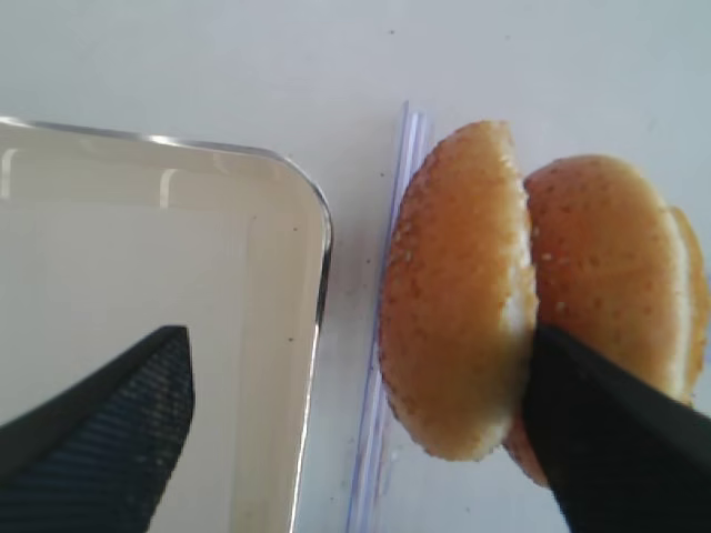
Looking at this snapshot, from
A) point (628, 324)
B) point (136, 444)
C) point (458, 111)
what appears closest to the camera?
point (136, 444)

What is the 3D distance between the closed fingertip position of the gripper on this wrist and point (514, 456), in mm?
55

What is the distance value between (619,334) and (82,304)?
0.194m

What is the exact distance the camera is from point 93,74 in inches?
8.25

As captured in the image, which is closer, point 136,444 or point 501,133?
point 136,444

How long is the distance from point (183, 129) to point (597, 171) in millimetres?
150

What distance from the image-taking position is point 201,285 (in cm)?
21.6

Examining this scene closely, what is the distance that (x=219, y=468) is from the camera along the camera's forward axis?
22.3cm

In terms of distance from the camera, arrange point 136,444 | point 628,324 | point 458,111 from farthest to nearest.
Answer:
point 458,111 > point 628,324 > point 136,444

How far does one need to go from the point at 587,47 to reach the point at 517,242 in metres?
0.123

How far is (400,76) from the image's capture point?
0.206 meters

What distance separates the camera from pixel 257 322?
217 millimetres

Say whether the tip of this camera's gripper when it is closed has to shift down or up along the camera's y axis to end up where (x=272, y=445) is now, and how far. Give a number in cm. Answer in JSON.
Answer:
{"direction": "down", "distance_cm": 5.5}

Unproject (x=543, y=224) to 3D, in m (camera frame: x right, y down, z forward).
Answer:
(0.047, -0.006, 0.137)

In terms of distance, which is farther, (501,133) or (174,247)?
(174,247)

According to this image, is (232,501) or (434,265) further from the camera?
(232,501)

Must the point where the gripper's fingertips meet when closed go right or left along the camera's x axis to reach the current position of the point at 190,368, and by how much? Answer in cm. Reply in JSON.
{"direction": "left", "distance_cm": 3.7}

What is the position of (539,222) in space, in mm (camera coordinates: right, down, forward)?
(46, -7, 139)

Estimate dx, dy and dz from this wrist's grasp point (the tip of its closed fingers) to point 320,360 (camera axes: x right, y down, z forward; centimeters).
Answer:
(-1.5, 2.0, 9.6)

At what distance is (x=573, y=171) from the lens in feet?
0.463

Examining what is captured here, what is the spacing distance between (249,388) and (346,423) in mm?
42

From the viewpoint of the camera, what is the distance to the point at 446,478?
22.1 cm

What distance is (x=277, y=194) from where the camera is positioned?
211 millimetres

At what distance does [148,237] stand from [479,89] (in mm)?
140

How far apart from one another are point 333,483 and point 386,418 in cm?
3.5

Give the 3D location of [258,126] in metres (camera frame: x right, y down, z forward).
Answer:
(-0.039, -0.048, 0.210)

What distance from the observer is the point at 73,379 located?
221mm
